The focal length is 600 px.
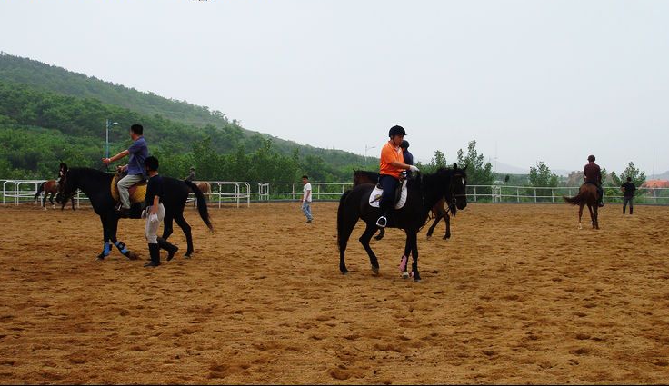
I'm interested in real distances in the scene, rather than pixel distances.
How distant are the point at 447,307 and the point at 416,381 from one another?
2.56m

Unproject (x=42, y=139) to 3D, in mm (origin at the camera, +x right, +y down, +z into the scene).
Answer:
(-17855, -3282, 36965)

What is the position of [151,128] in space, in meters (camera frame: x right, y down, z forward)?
(-16.47, -5.81, 54.19)

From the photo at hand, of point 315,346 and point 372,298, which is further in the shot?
point 372,298

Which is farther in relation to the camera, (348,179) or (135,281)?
(348,179)

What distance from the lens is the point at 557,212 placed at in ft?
87.7

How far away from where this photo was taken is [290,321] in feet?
20.8

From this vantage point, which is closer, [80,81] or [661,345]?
[661,345]

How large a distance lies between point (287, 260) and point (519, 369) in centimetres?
657

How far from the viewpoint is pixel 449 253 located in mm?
11912

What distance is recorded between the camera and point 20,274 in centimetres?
888

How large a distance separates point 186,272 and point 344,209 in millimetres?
2661

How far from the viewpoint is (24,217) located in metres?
19.3

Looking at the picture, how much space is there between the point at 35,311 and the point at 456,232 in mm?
11750

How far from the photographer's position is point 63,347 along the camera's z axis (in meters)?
5.36

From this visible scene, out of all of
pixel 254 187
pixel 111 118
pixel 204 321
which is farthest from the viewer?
pixel 111 118

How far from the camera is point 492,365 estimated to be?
4868 millimetres

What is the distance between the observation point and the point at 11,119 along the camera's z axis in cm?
3630

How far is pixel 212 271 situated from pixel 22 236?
6686 millimetres

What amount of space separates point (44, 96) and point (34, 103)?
329 centimetres

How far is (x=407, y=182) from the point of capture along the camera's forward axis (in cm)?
898

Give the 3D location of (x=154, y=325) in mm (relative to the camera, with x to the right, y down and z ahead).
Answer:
(-1823, 1342, 6112)

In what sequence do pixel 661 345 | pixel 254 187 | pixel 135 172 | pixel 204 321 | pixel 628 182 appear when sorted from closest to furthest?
1. pixel 661 345
2. pixel 204 321
3. pixel 135 172
4. pixel 628 182
5. pixel 254 187
